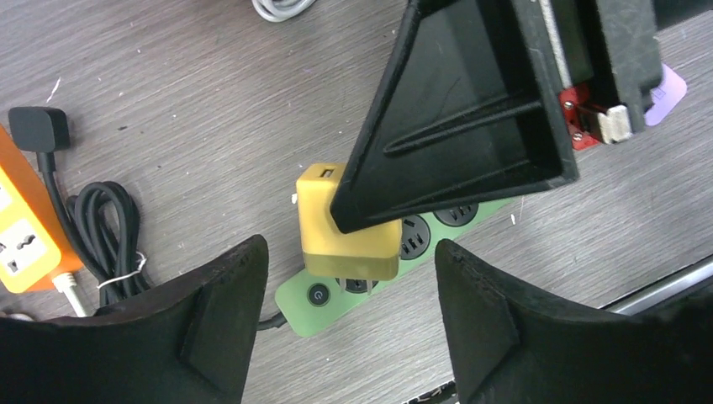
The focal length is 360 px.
- Checking: how far is the surface at column 440, row 86 from my camera right now? Tell me briefly.
- 10.8 cm or so.
- Given the surface at column 638, row 100 and the surface at column 575, row 253, return the one farther from the camera. Answer in a sentence.
- The surface at column 575, row 253 is the farther one.
- Report the depth value at the surface at column 419, row 45. Answer in a sentence.
- That's 10.4 cm.
- Tell me how far it is between the surface at column 440, row 86 and the surface at column 303, row 285. Tell me briefly.
- Looks like 20.3 cm.
- Give me the range from the camera to the surface at column 433, row 126. Answer in a sentence.
- Its depth is about 11.4 cm.
- Guess how far the surface at column 303, row 285 is from the lens. Tell me briefly.
- Around 27.4 cm.
- camera to the surface at column 189, row 109 distance pls
Answer in a sentence.
- It's 31.9 cm away.
